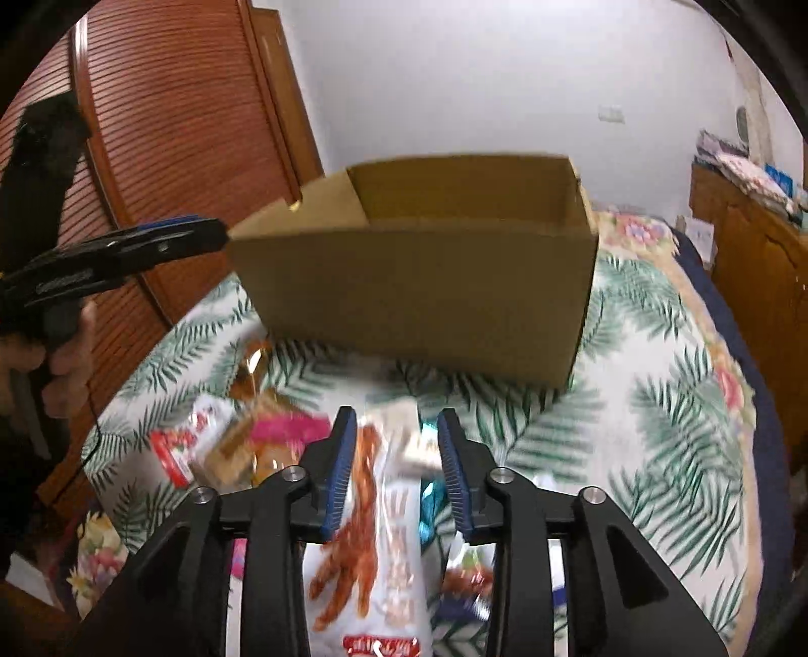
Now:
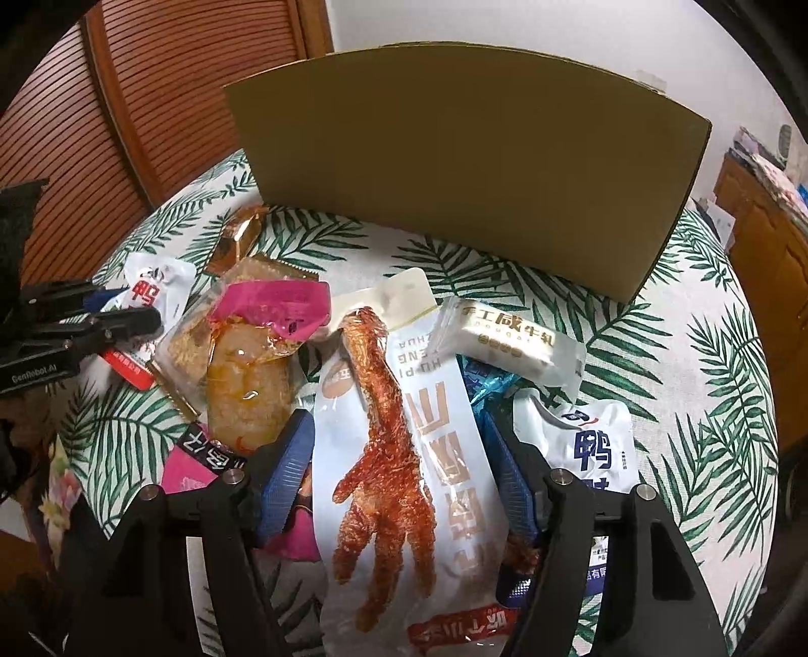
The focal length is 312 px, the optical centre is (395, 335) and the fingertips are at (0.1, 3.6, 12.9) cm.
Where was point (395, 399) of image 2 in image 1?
[372, 493]
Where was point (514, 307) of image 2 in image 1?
[461, 413]
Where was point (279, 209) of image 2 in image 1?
[281, 341]
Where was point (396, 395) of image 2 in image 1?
[373, 490]
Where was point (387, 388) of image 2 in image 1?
[369, 485]
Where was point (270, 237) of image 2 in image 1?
[277, 367]
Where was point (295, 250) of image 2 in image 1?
[297, 379]
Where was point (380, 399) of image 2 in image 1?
[363, 492]
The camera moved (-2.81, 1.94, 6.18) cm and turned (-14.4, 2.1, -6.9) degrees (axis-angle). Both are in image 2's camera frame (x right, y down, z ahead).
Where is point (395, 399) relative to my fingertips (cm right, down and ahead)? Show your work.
Same point in image 1: (372, 493)
Lens distortion: too large to triangulate
Depth by eye ≈ 10.9 cm
Right of the camera = (x - centre x) · depth / focal length = (395 - 395) · 10.9 / 312 = 0.0 cm
Down from the camera = (y - centre y) · depth / focal length = (399 - 335) · 10.9 / 312 = 2.2 cm
Offset = (right, down, depth) - fingertips = (0.0, 2.2, 10.9) - (0.1, 3.6, 12.9) = (-0.1, -1.4, -2.0) cm
Would closing now pinch that exact spot? no
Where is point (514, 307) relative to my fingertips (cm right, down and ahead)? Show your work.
Same point in image 1: (461, 413)
Lens distortion: small
Without the rotation = (461, 413) rotated by (14.4, -2.1, 6.9) degrees = (442, 339)
Disparity in x = 442 - 514 = -72 px
Pixels from centre = 442 - 395 = 47 px
Depth = (focal length · move right - pixels from centre · move ahead) / disparity = (312 · (-2.81) - 47 · 6.18) / (-72) = (-876.72 - 290.46) / (-72) = -1167.18 / (-72) = 16.2 cm
Right of the camera ≈ 6.5 cm
Down from the camera ≈ -1.6 cm
Offset = (right, down, depth) - fingertips = (6.5, -1.6, 16.2) - (0.1, 3.6, 12.9) = (6.4, -5.2, 3.3) cm
Would closing now pinch that exact spot? no
